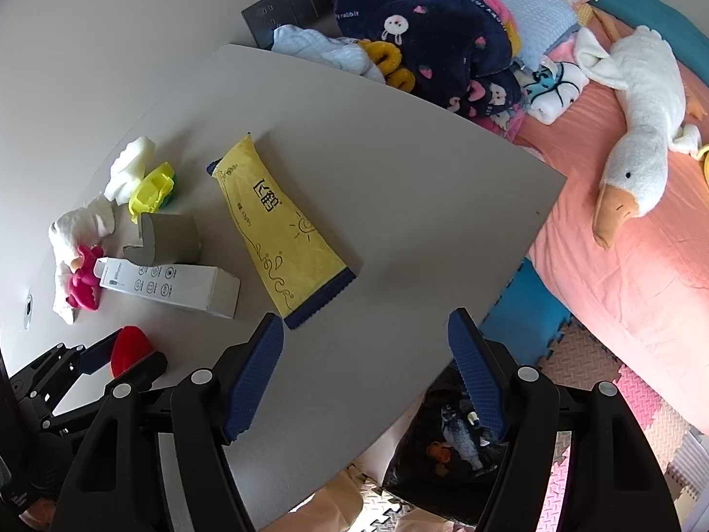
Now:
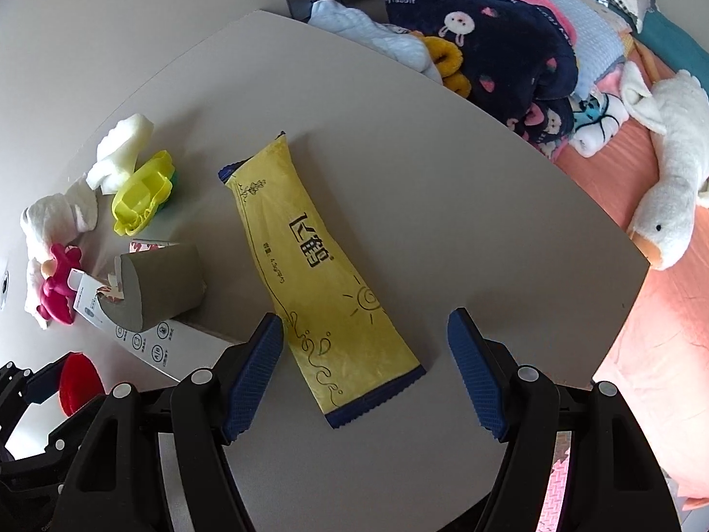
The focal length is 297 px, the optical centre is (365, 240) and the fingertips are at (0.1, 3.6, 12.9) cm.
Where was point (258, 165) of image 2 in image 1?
[231, 156]
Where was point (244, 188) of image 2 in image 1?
[223, 172]
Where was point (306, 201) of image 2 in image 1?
[264, 171]
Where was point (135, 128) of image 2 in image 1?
[141, 146]
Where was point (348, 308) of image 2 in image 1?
[293, 233]
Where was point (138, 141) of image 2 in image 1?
[145, 156]
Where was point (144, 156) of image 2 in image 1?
[150, 167]
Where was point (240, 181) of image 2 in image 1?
[220, 169]
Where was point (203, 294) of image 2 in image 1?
[199, 250]
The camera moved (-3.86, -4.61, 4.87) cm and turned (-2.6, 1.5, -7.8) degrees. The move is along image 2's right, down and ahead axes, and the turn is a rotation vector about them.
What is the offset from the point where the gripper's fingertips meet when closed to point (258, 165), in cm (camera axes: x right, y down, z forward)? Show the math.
In image 1: (231, 156)
Lens distortion: too large to triangulate
Depth ≈ 14.7 cm
Right of the camera ≈ -5.7 cm
Down from the camera ≈ -4.0 cm
Offset = (right, down, depth) − fingertips = (-5.7, -4.0, 14.7) − (0.1, 3.6, 12.9) = (-5.8, -7.6, 1.8) cm
Between the fingers? no
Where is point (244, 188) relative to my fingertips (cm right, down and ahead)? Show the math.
In image 1: (223, 172)
Lens distortion: too large to triangulate
Depth ≈ 14.5 cm
Right of the camera ≈ -6.3 cm
Down from the camera ≈ -2.7 cm
Offset = (right, down, depth) − fingertips = (-6.3, -2.7, 14.5) − (0.1, 3.6, 12.9) = (-6.4, -6.3, 1.6) cm
Between the fingers? no
